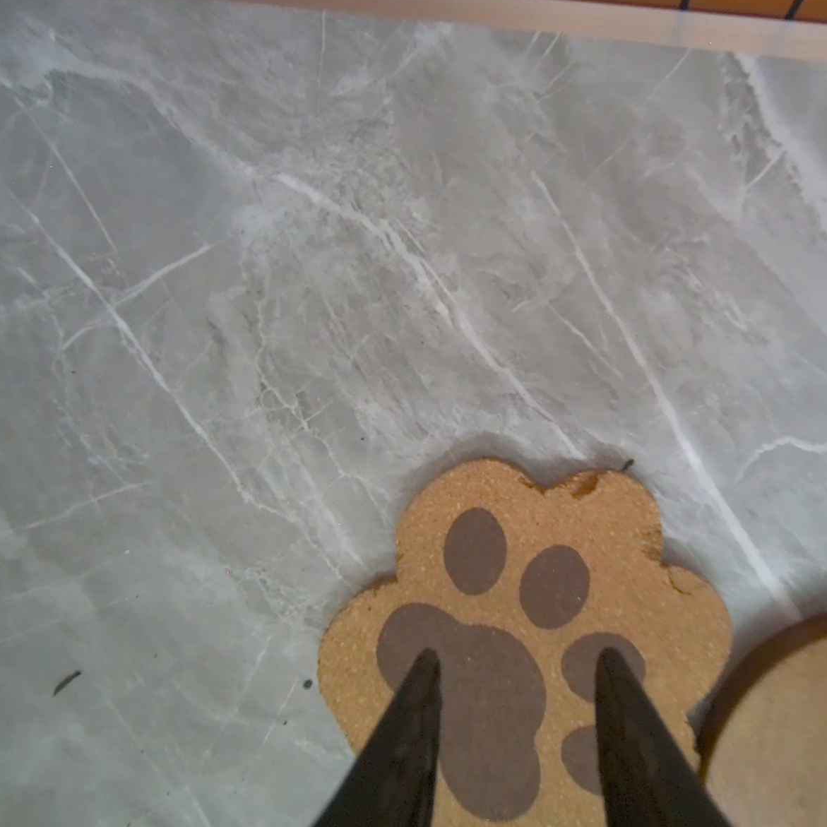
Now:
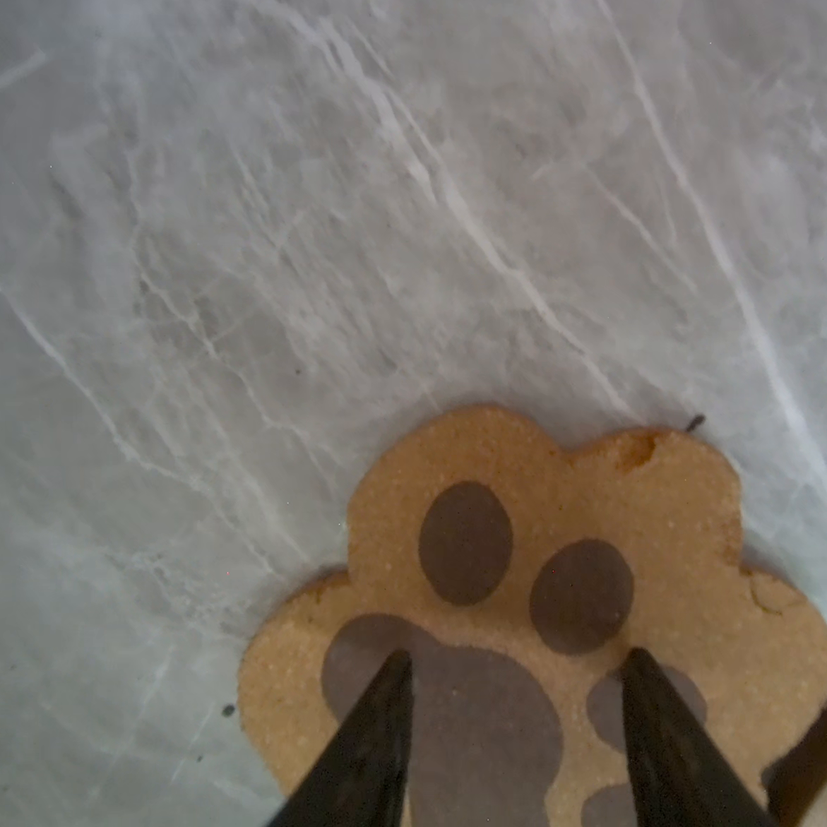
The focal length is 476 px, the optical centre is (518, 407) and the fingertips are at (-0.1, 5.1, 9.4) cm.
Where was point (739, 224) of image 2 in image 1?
[647, 335]
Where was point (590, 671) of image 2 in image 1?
[562, 641]
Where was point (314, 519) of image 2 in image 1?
[371, 539]
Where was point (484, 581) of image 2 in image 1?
[488, 577]
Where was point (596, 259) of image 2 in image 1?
[556, 359]
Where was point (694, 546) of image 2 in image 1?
[628, 548]
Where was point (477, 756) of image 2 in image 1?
[485, 707]
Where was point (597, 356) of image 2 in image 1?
[560, 422]
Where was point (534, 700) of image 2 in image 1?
[525, 663]
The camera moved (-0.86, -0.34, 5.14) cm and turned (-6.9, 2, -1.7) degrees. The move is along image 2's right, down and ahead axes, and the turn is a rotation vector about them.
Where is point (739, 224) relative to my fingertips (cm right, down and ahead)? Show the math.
Same point in image 1: (647, 335)
Lens distortion: small
Corrected for the turn = (647, 335) rotated by (6.9, -2, 1.7) degrees = (635, 280)
Disparity in x = 635 - 739 = -104 px
Pixels from centre = 635 - 518 = 117 px
Depth = (focal length * move right - pixels from centre * move ahead) / disparity = (476 * (-0.86) - 117 * 5.14) / (-104) = (-409.36 - 601.38) / (-104) = -1010.74 / (-104) = 9.7 cm
Right of the camera: about 4.5 cm
Down from the camera: about -3.5 cm
From the fingertips = (right, down, depth) - fingertips = (4.5, -3.5, 9.7) - (-0.1, 5.1, 9.4) = (4.6, -8.6, 0.3) cm
Would closing now pinch that exact spot? no
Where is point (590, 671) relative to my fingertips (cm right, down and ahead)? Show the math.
Same point in image 1: (562, 641)
Lens distortion: small
Corrected for the turn = (562, 641) rotated by (6.9, -2, 1.7) degrees = (538, 574)
Disparity in y = 574 - 671 = -97 px
Pixels from centre = 574 - 407 = 167 px
Depth = (focal length * move down - pixels from centre * move ahead) / disparity = (476 * (-0.34) - 167 * 5.14) / (-97) = (-161.84 - 858.38) / (-97) = -1020.22 / (-97) = 10.5 cm
Right of the camera: about 1.6 cm
Down from the camera: about 5.5 cm
From the fingertips = (right, down, depth) - fingertips = (1.6, 5.5, 10.5) - (-0.1, 5.1, 9.4) = (1.7, 0.4, 1.1) cm
Would closing now pinch that exact spot? maybe
